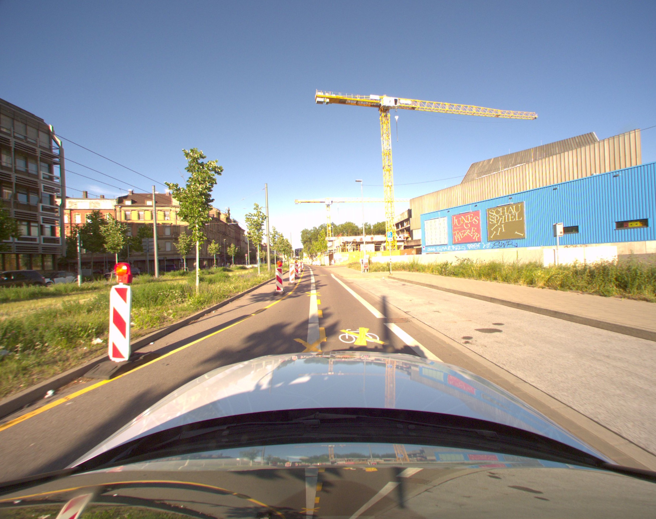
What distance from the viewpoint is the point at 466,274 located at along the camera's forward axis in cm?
1299

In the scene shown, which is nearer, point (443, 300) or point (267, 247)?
point (443, 300)

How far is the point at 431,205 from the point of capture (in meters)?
64.7

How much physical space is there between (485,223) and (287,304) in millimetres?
34278

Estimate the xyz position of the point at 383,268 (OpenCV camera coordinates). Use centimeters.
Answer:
(474, 93, 2276)

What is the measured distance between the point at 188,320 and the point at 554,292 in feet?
34.1

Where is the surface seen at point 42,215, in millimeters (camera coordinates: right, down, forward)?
(-36704, -5276, 31077)

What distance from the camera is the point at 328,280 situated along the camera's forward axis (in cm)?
1758

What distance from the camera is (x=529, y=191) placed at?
29.0 metres

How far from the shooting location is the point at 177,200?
1026 centimetres

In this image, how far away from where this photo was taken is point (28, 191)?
30794 millimetres

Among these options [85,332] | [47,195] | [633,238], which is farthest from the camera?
[47,195]

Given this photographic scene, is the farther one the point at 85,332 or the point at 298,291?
the point at 298,291

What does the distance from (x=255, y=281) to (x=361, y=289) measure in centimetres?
732

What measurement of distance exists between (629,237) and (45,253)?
64.1 metres

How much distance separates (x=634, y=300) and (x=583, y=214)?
26965 mm

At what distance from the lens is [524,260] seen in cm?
1207

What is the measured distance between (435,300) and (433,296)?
0.72 meters

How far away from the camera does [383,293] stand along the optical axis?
1036 centimetres

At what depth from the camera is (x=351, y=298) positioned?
9.45 metres

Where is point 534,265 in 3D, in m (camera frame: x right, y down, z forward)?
(8.44, 0.31, 10.28)

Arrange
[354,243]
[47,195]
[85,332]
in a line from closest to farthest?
[85,332] → [47,195] → [354,243]

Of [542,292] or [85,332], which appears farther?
[542,292]
